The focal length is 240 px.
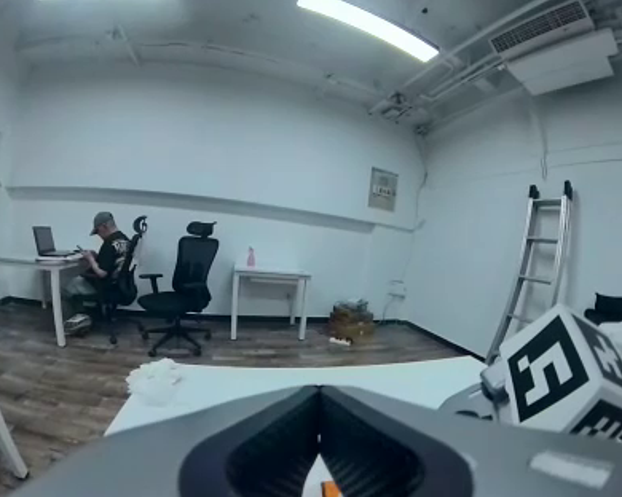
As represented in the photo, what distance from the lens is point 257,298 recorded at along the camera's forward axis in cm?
259.0

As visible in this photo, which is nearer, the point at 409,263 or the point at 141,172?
the point at 141,172

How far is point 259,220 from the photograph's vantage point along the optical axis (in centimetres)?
252.9

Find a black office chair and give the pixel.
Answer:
[187, 289]

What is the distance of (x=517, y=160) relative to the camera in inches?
71.34

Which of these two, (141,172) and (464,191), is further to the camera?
(464,191)

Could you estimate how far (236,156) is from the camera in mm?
2350

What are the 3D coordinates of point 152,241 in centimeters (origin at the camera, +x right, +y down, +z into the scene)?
(-161.2, -9.9, 221.3)

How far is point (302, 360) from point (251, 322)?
0.92 meters

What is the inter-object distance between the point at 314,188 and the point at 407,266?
1590 millimetres

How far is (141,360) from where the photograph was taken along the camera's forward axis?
4.716 feet

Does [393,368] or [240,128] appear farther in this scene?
[240,128]

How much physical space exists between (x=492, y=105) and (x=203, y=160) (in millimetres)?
3054

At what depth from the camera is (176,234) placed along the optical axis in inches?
90.21

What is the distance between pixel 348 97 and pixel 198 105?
1676 mm

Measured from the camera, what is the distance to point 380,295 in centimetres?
298.0

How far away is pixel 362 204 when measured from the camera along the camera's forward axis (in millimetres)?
2802

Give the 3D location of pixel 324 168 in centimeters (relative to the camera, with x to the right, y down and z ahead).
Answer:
(14.8, -89.9, 263.1)
